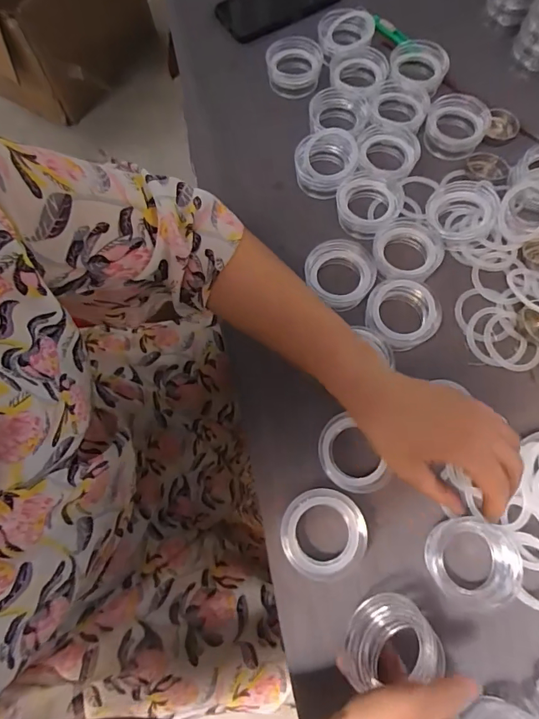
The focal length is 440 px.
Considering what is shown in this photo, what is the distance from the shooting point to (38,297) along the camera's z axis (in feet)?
0.922

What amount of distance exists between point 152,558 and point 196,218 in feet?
1.173

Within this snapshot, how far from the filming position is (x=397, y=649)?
36.2 centimetres

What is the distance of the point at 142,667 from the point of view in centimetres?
43.1

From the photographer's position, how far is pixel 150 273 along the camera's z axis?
0.338 metres

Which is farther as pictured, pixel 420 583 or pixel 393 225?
pixel 393 225

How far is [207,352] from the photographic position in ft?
1.886

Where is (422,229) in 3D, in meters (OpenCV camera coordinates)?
(0.159, -0.135, 0.457)

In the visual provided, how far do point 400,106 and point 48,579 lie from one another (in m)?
0.598

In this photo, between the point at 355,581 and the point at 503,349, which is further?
the point at 503,349

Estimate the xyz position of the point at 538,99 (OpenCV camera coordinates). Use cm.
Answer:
(34.7, -33.5, 56.6)

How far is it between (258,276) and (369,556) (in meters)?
0.254

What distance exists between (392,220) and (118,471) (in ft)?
1.187

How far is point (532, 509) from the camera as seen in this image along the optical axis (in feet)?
1.161

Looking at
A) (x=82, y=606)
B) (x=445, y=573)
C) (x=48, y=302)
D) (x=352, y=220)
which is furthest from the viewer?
(x=352, y=220)

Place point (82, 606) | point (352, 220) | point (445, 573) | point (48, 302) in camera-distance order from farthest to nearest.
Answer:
point (352, 220) → point (82, 606) → point (445, 573) → point (48, 302)

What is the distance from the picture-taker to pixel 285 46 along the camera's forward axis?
0.550 metres

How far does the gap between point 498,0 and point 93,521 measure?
760mm

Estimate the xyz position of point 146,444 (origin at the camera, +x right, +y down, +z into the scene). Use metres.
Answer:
(-0.145, 0.099, 0.519)

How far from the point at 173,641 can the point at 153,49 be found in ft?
5.905

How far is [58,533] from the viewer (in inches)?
12.74

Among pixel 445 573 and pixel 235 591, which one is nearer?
pixel 445 573

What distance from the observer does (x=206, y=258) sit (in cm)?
33.1
